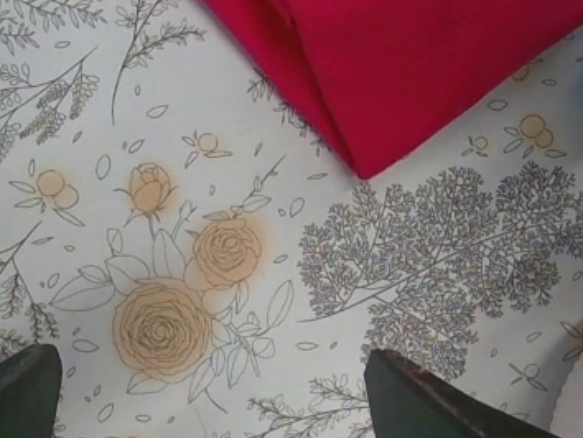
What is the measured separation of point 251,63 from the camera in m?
0.267

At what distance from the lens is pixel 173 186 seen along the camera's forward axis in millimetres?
256

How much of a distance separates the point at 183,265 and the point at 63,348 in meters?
0.057

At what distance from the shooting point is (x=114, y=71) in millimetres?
254

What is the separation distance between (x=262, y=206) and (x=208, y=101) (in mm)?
47

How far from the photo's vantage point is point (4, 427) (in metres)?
0.105

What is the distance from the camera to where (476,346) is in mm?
280

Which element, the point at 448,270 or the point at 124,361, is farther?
the point at 448,270

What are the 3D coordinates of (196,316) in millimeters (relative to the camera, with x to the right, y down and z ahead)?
(-38, 39, 255)

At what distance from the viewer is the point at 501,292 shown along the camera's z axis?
28.4 centimetres

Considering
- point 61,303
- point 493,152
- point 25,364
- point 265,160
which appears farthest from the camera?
point 493,152

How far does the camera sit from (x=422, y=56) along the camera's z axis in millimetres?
262

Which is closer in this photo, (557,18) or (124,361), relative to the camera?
(124,361)

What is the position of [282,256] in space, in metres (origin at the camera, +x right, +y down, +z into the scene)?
(-0.004, 0.015, 0.264)

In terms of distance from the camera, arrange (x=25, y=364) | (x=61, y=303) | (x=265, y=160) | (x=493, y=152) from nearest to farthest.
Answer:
(x=25, y=364), (x=61, y=303), (x=265, y=160), (x=493, y=152)

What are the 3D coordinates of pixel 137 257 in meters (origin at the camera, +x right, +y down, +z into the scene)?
(-0.061, 0.015, 0.251)

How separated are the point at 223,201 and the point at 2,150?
0.289ft

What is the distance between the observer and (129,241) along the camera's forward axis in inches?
9.88

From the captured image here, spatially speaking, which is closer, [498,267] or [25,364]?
[25,364]

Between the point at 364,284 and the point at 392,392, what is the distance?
14.1cm

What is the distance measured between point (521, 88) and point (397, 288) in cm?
10.1

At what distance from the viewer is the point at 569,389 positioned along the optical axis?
10.29 inches

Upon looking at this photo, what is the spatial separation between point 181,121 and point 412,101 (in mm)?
90
